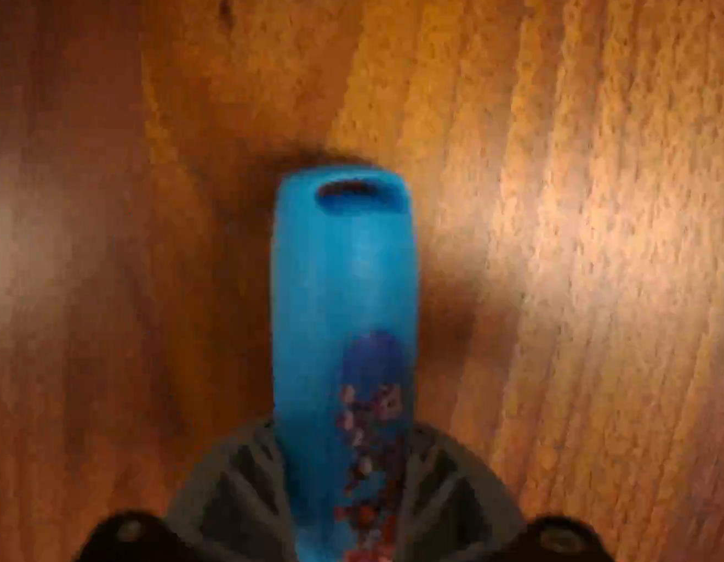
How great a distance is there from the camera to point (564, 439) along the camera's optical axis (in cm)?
12.3

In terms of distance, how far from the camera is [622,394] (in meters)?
0.121

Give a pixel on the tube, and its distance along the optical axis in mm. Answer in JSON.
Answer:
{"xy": [343, 291], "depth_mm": 84}

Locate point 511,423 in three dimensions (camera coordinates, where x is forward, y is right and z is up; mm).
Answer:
(122, 35, -33)

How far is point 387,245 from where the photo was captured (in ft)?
0.280

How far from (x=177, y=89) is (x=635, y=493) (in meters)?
0.141

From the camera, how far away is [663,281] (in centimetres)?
11.5

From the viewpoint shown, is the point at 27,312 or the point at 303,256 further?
the point at 27,312

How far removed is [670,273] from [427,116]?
64mm

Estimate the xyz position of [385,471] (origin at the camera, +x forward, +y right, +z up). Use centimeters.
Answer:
(9.5, 0.4, -3.4)

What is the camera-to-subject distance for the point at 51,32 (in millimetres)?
98

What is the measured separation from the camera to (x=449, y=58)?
10.2cm

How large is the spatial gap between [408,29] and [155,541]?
98 mm

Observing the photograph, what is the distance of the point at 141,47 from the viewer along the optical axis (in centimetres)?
9.9

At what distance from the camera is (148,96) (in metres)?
0.102

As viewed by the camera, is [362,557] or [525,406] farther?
[525,406]

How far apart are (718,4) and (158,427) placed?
153 millimetres
